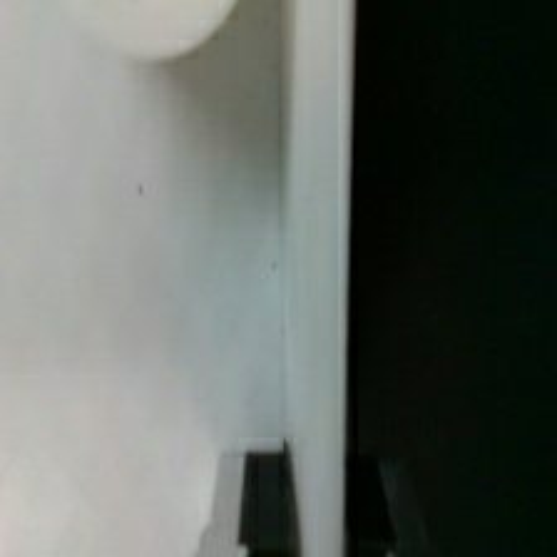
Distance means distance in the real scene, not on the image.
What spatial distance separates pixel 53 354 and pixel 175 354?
29mm

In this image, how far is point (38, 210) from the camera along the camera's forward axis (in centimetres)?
9.2

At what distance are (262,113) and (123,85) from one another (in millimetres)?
32

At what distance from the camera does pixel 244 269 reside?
0.100m

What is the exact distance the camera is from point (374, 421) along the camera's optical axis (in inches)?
3.84

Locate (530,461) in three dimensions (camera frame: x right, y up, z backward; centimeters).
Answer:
(6.7, -2.8, -10.6)

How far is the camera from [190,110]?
0.093 meters

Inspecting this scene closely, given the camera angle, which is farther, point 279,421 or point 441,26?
point 279,421

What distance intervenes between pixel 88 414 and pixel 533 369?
11.4 centimetres

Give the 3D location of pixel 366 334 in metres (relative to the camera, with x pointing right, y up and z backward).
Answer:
(0.020, -0.008, -0.093)

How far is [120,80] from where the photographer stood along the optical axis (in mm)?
91

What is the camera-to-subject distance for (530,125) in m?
0.090

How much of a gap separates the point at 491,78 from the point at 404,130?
0.020 m

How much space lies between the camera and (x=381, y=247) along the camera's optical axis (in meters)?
0.090

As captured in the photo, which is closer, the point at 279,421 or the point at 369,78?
the point at 369,78

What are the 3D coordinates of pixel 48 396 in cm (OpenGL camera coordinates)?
(-5.9, -1.7, -9.9)

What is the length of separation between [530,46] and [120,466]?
0.114m

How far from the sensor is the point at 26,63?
0.289ft

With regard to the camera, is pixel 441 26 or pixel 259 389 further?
pixel 259 389

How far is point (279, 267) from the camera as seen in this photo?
0.101 metres
